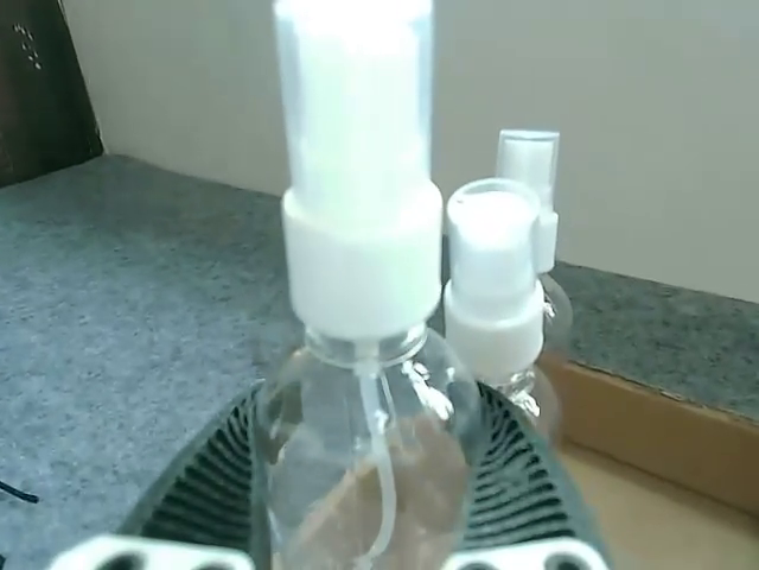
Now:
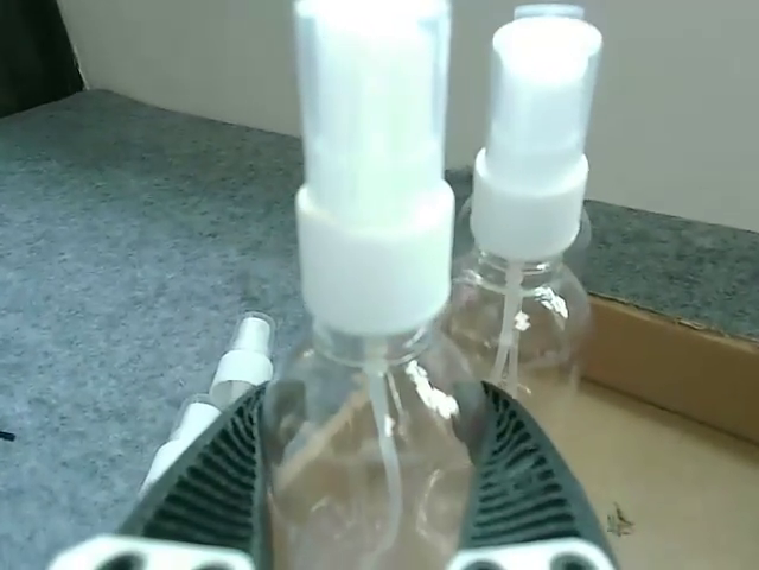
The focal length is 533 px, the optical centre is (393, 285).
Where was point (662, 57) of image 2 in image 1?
[643, 140]
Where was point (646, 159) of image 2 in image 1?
[633, 230]
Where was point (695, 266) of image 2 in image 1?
[681, 333]
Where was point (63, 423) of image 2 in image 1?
[84, 485]
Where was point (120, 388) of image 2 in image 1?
[137, 451]
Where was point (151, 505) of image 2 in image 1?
on the gripper
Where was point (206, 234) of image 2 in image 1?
[219, 298]
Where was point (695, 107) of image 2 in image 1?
[676, 184]
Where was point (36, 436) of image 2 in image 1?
[58, 498]
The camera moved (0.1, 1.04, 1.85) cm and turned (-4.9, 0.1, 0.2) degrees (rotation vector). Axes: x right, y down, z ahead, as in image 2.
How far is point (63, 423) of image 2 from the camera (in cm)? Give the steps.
Match in image 1: (84, 485)
Lens distortion: small
Without the rotation = (84, 485) rotated by (4.9, -0.1, -0.2) degrees = (92, 436)
Disparity in x = 92 - 63 = 29 px
Pixels from centre = 92 - 393 = -301 px
Depth = (focal length · move right - pixels from centre · move ahead) / disparity = (533 · 0.1 - (-301) · 1.85) / 29 = (53.3 - (-556.85)) / 29 = 610.15 / 29 = 21.0 cm
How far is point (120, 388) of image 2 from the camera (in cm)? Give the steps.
Match in image 1: (137, 451)
Lens distortion: small
Without the rotation = (137, 451) rotated by (4.9, -0.1, -0.2) degrees = (142, 403)
Disparity in x = 142 - 120 = 22 px
Pixels from centre = 142 - 393 = -251 px
Depth = (focal length · move right - pixels from centre · move ahead) / disparity = (533 · 0.1 - (-251) · 1.85) / 22 = (53.3 - (-464.35)) / 22 = 517.65 / 22 = 23.5 cm
